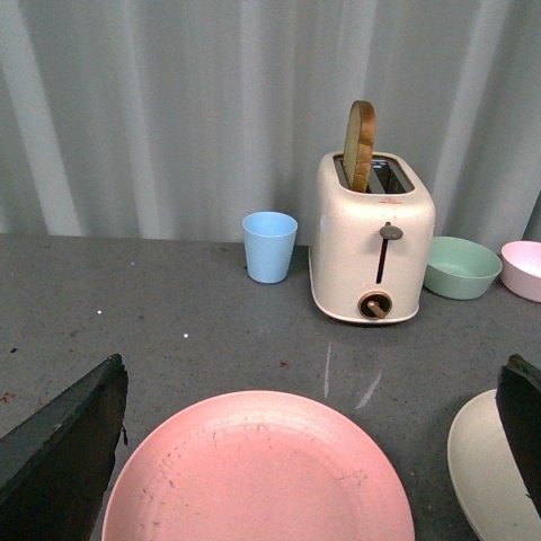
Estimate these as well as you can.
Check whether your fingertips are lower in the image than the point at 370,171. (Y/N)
Y
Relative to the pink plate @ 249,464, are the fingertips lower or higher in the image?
higher
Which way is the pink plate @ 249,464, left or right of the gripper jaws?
left
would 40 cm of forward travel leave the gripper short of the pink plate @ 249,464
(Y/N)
N
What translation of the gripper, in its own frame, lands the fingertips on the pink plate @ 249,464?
2.7 cm left; 27.2 cm down; 18.2 cm forward
